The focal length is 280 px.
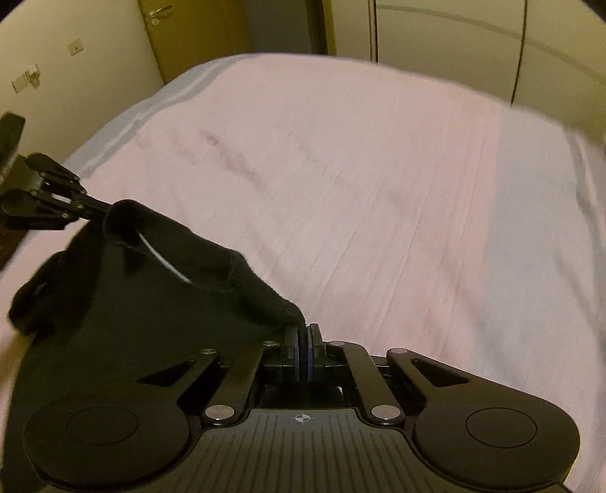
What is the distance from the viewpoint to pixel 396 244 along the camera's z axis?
29.9 centimetres

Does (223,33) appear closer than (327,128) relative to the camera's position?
No

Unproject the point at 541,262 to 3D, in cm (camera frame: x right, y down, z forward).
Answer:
(29.8, -0.3, 25.1)

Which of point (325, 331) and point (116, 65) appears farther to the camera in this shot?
point (116, 65)

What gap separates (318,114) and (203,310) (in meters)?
0.424

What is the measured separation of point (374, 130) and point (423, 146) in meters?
0.090

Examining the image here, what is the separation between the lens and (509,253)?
267 millimetres

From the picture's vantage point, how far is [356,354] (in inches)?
3.53

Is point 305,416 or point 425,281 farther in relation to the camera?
point 425,281

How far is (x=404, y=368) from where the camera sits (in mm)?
77

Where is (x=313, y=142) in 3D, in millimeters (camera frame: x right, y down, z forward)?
(25, -201, 435)

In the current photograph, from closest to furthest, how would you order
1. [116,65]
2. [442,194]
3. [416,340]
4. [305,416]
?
[305,416]
[416,340]
[442,194]
[116,65]

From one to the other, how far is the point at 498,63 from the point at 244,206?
153.7 cm

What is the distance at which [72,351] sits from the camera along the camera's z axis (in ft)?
0.785

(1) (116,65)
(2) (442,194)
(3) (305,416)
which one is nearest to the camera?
(3) (305,416)

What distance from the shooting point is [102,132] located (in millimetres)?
700

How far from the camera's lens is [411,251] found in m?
0.291

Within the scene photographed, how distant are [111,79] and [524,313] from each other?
79.01 inches

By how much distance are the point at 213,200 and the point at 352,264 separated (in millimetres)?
223

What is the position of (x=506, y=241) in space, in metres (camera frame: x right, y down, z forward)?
(0.255, -0.028, 0.277)

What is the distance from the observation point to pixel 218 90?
0.643 m

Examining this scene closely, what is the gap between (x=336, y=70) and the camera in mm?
606

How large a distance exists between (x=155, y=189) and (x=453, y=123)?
1.838ft
